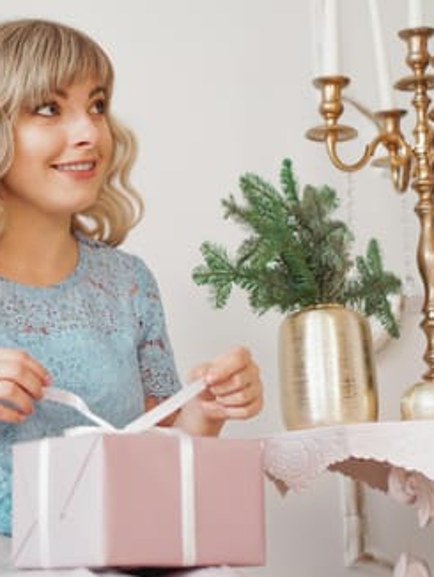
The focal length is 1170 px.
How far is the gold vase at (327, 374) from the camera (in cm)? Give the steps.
Opposite edges: (327, 304), (327, 426)
Physical size ≈ 16.3 cm
Size in the image = 426 − 304 = 122 px
Distance = focal length × physical size ÷ size in the image = 1170 × 16.3 ÷ 122 = 156.3 cm
